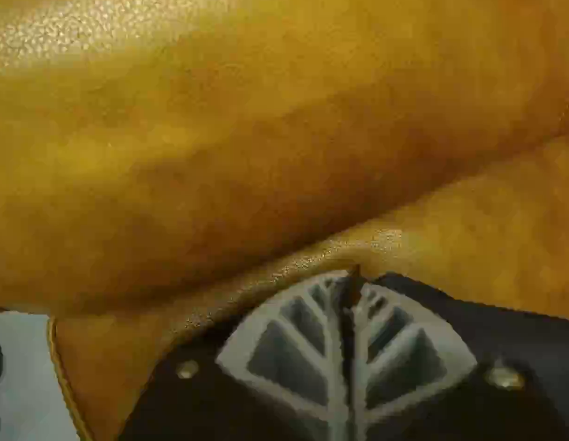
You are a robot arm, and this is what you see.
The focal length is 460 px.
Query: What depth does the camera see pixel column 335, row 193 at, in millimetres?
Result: 217
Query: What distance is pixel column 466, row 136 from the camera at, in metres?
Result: 0.229
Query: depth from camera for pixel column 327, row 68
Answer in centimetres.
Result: 17.6
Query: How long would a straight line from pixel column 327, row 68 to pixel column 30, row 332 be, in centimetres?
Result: 67.6
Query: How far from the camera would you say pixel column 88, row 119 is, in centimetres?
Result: 15.5
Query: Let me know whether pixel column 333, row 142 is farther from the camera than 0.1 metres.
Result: yes
